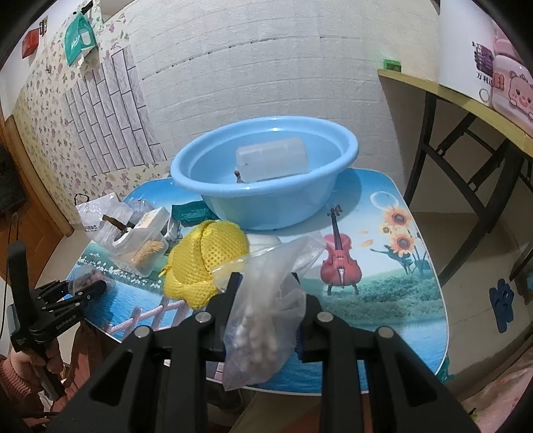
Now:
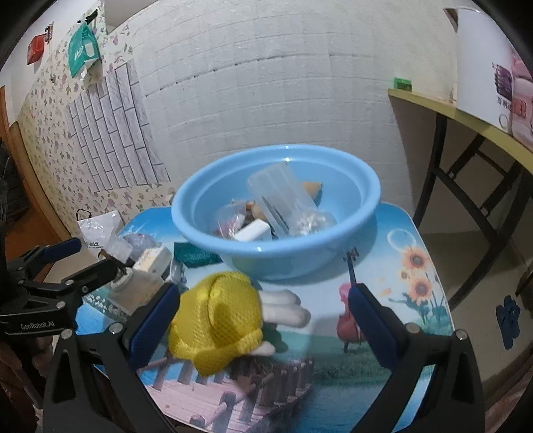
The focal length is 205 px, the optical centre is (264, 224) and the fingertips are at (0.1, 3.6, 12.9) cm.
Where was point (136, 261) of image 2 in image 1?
[136, 224]
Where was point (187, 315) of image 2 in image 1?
[181, 253]
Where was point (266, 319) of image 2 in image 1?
[252, 255]
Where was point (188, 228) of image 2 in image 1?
[184, 179]
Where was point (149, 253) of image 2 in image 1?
[148, 214]
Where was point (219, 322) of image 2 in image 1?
[210, 255]
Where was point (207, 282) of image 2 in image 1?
[200, 226]
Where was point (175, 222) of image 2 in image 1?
[173, 175]
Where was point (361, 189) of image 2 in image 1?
[341, 149]
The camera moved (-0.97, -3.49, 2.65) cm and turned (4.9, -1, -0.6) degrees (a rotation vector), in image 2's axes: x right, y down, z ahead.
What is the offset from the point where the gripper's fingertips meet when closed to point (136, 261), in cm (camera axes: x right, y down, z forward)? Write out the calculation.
In image 1: (136, 224)
Lens distortion: too large to triangulate
Depth by eye ≈ 26.5 cm
Right of the camera ≈ -19.6 cm
Down from the camera ≈ 5.7 cm
From the fingertips = (right, down, depth) - fingertips = (-19.6, 5.7, 26.5) - (0.1, 3.6, 12.9) = (-19.7, 2.1, 13.6) cm
Would the fingertips close on that exact spot? no
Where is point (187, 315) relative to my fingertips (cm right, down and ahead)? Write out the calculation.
In image 1: (181, 253)
Lens distortion: too large to triangulate
Depth by eye ≈ 15.6 cm
Right of the camera ≈ -6.7 cm
Down from the camera ≈ 7.8 cm
From the fingertips = (right, down, depth) - fingertips = (-6.7, 7.8, 15.6) - (0.1, 3.6, 12.9) = (-6.8, 4.2, 2.7) cm
Would the fingertips close on that exact spot? no
